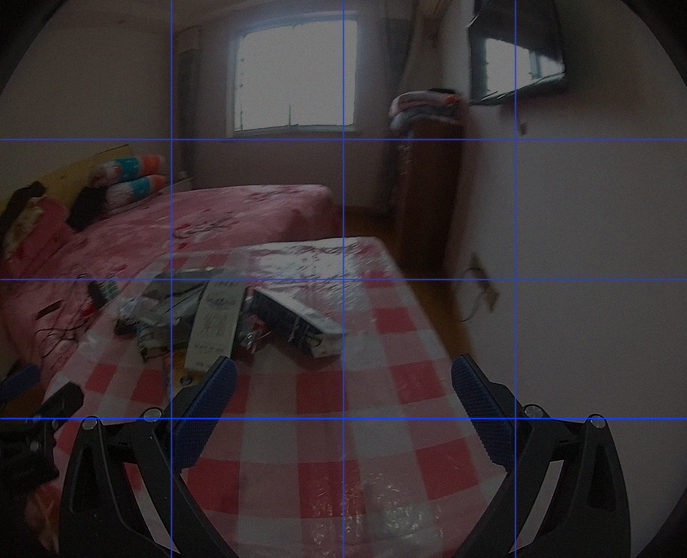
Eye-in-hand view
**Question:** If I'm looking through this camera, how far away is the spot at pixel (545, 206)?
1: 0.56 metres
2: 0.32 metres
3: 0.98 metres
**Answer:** 1: 0.56 metres

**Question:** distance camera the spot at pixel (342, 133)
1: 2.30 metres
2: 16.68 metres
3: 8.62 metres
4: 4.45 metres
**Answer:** 1: 2.30 metres

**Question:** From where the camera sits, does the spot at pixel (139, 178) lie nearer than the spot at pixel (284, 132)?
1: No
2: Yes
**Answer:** 2: Yes

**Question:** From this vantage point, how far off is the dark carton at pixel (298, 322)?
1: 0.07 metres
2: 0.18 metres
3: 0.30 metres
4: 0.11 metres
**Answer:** 3: 0.30 metres

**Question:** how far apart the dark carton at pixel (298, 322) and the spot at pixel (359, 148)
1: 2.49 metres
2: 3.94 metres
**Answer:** 1: 2.49 metres

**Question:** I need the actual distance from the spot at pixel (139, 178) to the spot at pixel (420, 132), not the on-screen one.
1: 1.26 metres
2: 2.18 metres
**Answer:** 2: 2.18 metres

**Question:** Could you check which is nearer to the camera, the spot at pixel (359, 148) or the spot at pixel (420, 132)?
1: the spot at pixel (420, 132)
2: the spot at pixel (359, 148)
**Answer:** 1: the spot at pixel (420, 132)

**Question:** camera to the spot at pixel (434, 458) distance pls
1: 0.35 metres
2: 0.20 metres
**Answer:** 2: 0.20 metres

